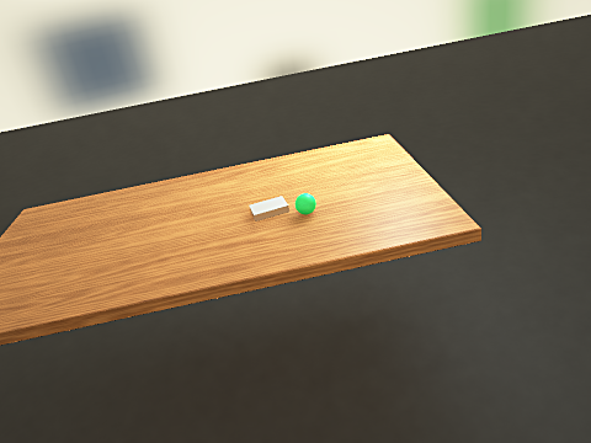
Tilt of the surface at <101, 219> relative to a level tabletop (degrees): 0
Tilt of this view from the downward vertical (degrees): 62
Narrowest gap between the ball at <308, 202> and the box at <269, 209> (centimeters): 2.1
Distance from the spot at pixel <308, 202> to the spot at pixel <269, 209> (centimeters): 10.0
